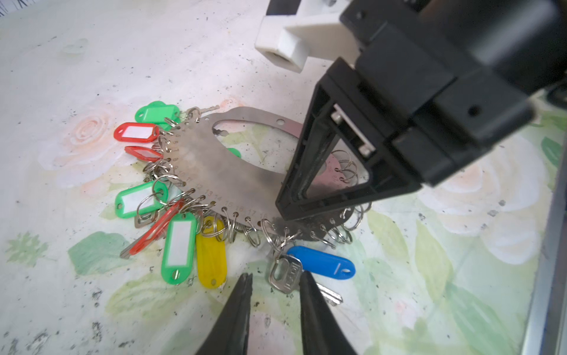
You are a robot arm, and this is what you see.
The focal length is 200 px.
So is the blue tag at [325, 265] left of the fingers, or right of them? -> right
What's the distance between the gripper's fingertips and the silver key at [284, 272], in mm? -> 54 millimetres
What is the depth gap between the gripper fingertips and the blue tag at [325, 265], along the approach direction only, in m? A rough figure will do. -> 0.03 metres
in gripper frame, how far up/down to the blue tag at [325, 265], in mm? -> down: 29 millimetres
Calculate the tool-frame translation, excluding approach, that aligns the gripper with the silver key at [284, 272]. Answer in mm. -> right: 7 millimetres / down: 39 millimetres
